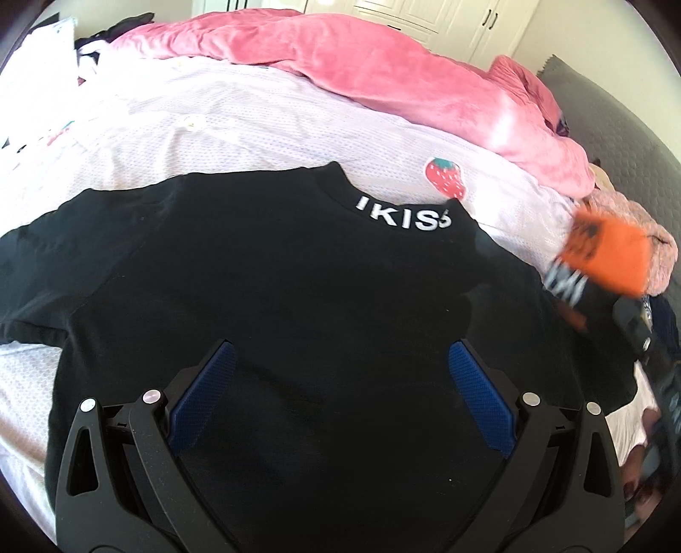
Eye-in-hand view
Find the distance between the pink quilt at (383, 77) and the camera. I need it in m. Leave out the unit. 0.324
Taking 0.6 m as the threshold, is the white-lettered collar at (402, 215) beyond it from the camera? Yes or no? No
Which one's nearer, the black shirt at (298, 306) or the lilac sheet at (264, 128)? black shirt
What's the camera depth reading for the surface at (127, 287)? I need it in m. Leave out the unit. 0.126
Can you tell how far the surface at (136, 155) is from the camera? I need it in m. Leave out the unit. 0.194
How far from the camera would you say the surface at (438, 143) is? I need it in m. Leave out the unit. 0.333
If I'm looking through this camera, how far away is the surface at (252, 198)? I need it in m. Leave out the unit. 0.189
Could you tell me how far apart the pink quilt at (383, 77) and the lilac sheet at (264, 128) really are? I need it in m. Leave out the unit. 0.219
